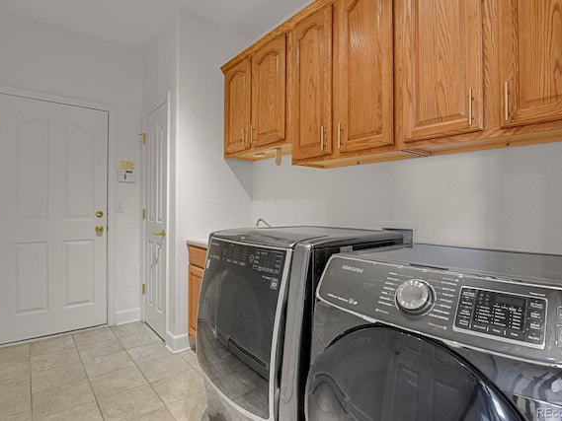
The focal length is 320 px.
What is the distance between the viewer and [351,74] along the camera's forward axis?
168cm

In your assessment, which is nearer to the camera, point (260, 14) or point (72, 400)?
point (72, 400)

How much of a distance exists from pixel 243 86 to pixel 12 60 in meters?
1.94

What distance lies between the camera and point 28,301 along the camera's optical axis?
271 cm

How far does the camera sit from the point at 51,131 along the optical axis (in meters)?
2.80

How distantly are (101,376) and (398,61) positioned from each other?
2613mm

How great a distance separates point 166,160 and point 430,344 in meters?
2.44

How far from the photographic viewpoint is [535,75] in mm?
1089

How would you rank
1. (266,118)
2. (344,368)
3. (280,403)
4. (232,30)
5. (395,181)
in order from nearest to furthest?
1. (344,368)
2. (280,403)
3. (395,181)
4. (266,118)
5. (232,30)

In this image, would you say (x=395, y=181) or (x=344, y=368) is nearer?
(x=344, y=368)

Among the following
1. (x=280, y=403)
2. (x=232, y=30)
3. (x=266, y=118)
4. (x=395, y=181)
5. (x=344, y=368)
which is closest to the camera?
(x=344, y=368)

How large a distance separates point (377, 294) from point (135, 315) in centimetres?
301

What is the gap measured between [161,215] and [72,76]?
1526 mm

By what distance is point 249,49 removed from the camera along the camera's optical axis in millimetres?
2417

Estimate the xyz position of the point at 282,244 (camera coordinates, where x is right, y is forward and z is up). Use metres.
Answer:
(0.01, 1.25, -0.13)

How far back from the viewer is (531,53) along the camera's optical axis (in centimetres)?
109

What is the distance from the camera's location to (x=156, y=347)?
261 cm

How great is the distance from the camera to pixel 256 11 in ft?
8.28

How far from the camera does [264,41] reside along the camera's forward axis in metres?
2.28

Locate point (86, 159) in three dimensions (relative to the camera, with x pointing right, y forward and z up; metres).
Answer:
(-1.79, 2.96, 0.47)

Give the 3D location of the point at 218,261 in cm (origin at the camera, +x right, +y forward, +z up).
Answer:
(-30, 153, -25)

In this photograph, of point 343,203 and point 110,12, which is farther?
point 110,12

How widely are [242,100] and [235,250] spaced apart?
1517mm
